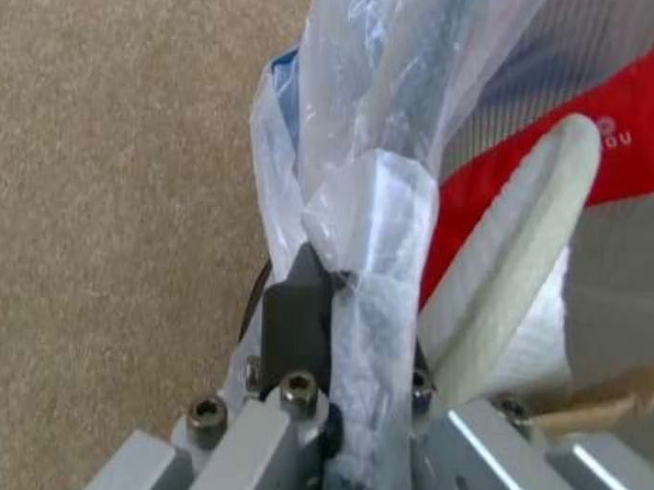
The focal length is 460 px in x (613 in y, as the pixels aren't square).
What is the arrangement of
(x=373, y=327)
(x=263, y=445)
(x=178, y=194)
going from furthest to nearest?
(x=178, y=194)
(x=373, y=327)
(x=263, y=445)

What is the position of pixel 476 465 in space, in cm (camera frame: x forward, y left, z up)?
(8.5, -2.7, -3.0)

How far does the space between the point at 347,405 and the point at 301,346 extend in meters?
0.017

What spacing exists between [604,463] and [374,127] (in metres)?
0.074

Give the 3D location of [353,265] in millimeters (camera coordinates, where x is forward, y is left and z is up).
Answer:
(114, -6, -4)

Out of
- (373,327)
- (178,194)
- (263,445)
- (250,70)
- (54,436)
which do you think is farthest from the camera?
(250,70)

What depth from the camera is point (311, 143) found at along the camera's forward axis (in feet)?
0.490

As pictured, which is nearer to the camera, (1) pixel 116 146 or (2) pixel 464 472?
(2) pixel 464 472

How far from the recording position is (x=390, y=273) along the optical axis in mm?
110

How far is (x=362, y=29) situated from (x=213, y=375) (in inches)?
12.11

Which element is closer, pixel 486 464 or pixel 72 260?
pixel 486 464

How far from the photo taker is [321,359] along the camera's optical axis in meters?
0.113

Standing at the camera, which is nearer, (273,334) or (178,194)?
(273,334)

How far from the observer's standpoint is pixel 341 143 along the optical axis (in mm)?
137

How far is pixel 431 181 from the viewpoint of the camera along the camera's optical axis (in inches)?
4.55

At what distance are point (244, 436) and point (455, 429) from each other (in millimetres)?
41

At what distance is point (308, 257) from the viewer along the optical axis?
0.437ft

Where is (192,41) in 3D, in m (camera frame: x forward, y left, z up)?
(0.459, 0.137, 0.154)

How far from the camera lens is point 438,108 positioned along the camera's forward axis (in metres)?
0.118

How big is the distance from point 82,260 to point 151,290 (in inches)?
2.46

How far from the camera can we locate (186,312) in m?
0.401

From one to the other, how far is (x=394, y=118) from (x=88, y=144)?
0.375m

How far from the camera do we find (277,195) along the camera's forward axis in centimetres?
16.6
